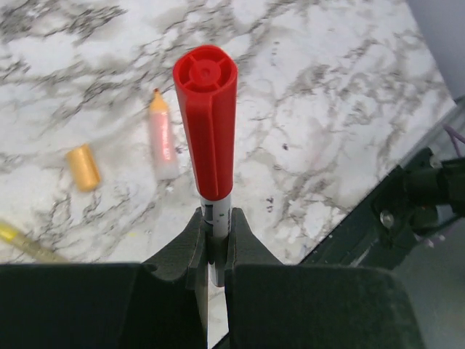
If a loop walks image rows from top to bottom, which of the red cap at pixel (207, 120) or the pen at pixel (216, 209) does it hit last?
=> the pen
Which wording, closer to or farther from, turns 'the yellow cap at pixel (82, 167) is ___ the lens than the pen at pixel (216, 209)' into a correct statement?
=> farther from
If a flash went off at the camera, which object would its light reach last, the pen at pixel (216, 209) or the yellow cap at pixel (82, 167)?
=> the yellow cap
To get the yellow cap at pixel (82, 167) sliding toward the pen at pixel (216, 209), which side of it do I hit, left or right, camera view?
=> left
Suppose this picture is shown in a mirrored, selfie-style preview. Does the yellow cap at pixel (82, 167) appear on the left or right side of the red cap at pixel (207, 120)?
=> right
